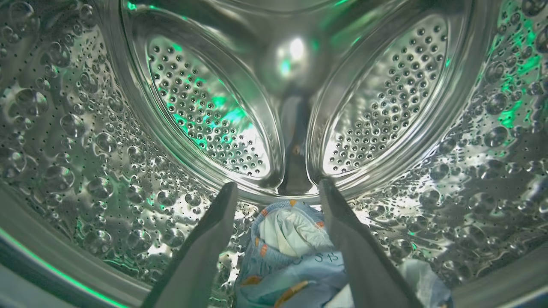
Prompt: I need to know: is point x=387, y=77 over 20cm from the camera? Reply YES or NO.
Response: YES

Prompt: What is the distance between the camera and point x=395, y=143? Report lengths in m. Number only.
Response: 0.320

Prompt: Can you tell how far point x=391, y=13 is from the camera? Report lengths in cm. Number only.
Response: 25.1

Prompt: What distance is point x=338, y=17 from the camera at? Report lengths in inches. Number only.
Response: 9.9

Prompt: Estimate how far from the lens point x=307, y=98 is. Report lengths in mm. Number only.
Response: 307

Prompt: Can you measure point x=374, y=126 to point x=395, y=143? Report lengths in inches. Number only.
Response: 1.6

